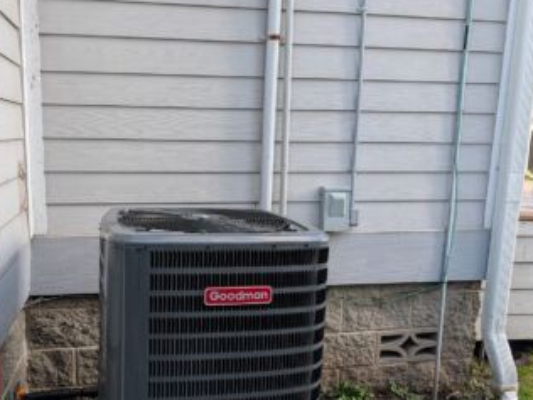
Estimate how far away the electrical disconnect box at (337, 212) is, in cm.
235.0
